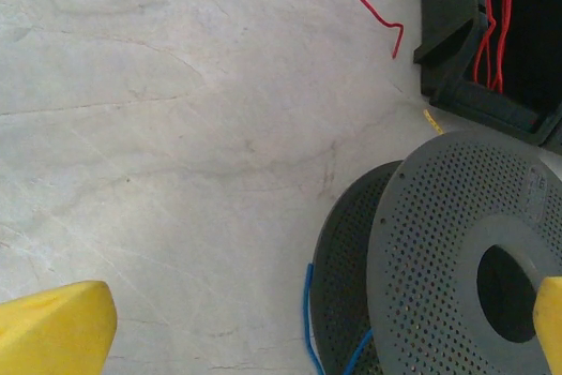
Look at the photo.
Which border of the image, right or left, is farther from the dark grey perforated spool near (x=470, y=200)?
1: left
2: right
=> 1
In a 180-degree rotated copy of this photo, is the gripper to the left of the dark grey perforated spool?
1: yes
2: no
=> 2
